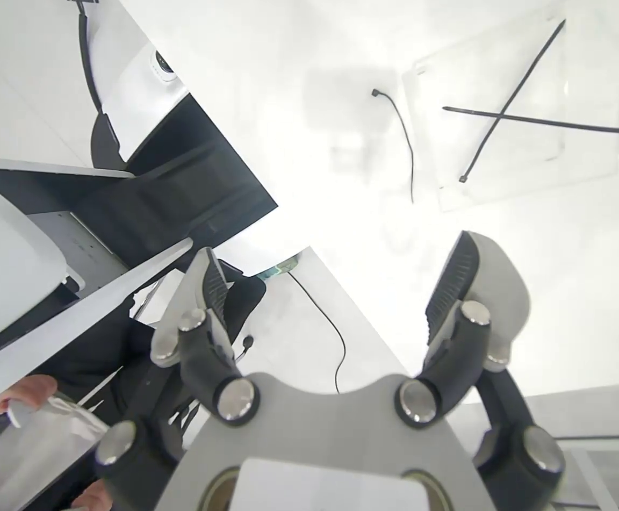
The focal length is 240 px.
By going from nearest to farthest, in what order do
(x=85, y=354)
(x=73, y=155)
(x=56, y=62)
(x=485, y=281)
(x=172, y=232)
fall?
(x=485, y=281), (x=172, y=232), (x=85, y=354), (x=56, y=62), (x=73, y=155)

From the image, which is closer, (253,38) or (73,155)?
(253,38)

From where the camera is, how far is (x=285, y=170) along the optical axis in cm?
21.3

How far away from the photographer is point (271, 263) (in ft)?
2.417

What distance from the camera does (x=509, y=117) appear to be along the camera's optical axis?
143mm

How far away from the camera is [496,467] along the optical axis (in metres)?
0.060

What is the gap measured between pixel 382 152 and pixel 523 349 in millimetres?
251

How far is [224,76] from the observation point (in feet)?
0.606

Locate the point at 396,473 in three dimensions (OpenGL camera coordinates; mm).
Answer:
(18, -43, -51)

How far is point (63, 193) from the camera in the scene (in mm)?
463

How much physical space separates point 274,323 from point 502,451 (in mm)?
1404

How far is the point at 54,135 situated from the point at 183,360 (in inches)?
64.27

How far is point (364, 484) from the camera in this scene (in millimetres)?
50

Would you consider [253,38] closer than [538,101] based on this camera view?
No

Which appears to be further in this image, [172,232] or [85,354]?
[85,354]

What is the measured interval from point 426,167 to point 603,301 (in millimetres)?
197

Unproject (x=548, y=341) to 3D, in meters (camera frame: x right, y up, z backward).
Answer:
(0.239, -0.084, -0.227)

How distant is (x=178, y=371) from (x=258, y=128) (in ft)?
0.612

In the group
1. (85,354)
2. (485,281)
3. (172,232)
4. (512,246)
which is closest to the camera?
(485,281)

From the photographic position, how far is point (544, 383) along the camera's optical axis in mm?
255

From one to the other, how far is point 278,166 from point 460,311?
0.615ft

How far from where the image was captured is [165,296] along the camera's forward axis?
61.44 inches

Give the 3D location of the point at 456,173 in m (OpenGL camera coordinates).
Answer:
(0.117, 0.066, -0.173)
